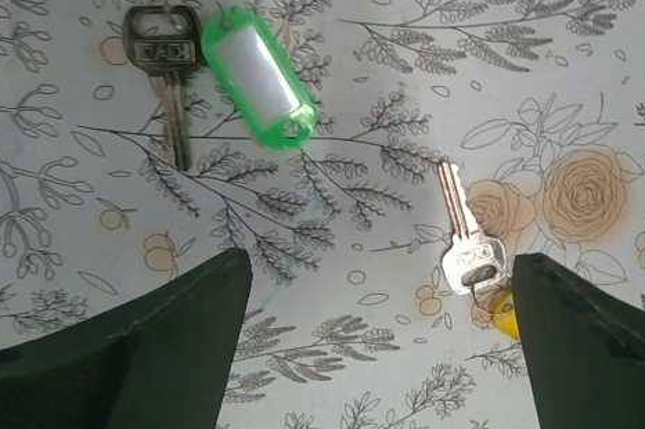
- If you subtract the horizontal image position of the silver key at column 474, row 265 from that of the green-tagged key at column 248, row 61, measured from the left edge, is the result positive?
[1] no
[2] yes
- 1
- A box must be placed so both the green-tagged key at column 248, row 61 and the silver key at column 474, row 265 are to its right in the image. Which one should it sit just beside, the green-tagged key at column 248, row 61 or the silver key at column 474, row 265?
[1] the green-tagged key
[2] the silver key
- 1
